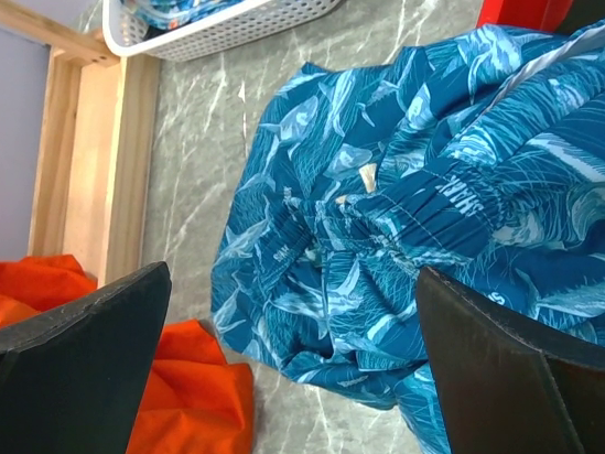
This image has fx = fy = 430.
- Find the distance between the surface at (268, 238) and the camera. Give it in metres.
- The depth is 0.396 metres.
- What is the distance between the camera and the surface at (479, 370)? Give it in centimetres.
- Around 9.4 centimetres.
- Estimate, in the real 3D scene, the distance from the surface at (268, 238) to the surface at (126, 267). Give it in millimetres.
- It comes to 280 millimetres.
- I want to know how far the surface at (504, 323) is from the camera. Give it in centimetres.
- That's 9.1 centimetres.
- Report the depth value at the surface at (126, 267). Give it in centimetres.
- 58.1 centimetres, roughly.
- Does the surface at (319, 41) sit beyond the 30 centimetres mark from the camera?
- yep
